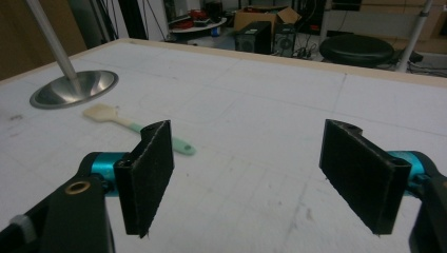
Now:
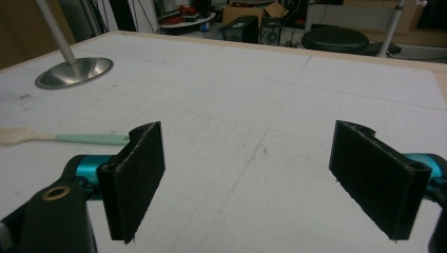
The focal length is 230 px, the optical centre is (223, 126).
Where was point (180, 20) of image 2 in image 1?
[191, 25]
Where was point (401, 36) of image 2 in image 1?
[422, 43]
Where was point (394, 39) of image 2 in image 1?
[416, 47]
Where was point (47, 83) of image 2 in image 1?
[43, 102]
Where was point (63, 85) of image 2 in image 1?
[61, 105]
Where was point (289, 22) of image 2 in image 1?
[303, 28]
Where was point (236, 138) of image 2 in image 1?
[268, 191]
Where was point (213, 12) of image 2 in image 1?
[224, 17]
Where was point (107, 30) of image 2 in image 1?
[116, 36]
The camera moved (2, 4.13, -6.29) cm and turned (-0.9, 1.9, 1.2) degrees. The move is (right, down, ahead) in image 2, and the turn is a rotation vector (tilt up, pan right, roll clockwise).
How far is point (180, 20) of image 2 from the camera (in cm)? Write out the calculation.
Same point in image 1: (191, 25)
Lens distortion: small
Without the rotation = (191, 25) rotated by (0.9, -1.9, -1.2) degrees = (181, 21)
Shift in x = 181 - 180 = 1 px, too small to triangulate
Estimated depth: about 295.3 cm
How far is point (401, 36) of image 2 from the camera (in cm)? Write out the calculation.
Same point in image 1: (422, 43)
Lens distortion: small
Without the rotation = (422, 43) rotated by (0.9, -1.9, -1.2) degrees = (408, 37)
Shift in x = 408 - 401 = 7 px, too small to triangulate
Estimated depth: about 209.3 cm
